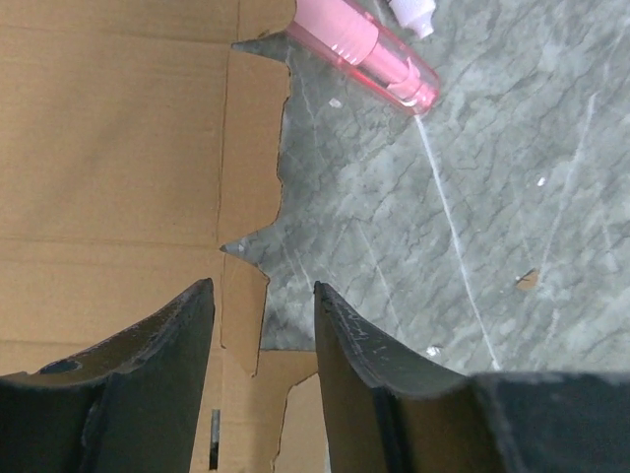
### By what amount is point column 448, row 360 deeper than point column 91, row 365?
Options: 44.4 centimetres | 76.9 centimetres | 25.6 centimetres | 14.8 centimetres
14.8 centimetres

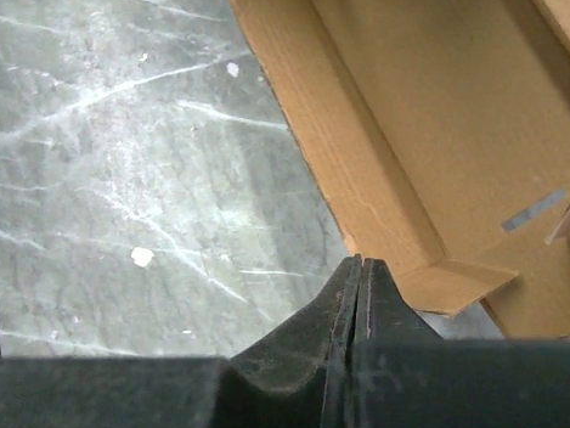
### By what amount is point column 50, row 242 deeper than point column 438, row 176?
Options: 11.5 centimetres | 19.5 centimetres | 6.8 centimetres | 4.0 centimetres
6.8 centimetres

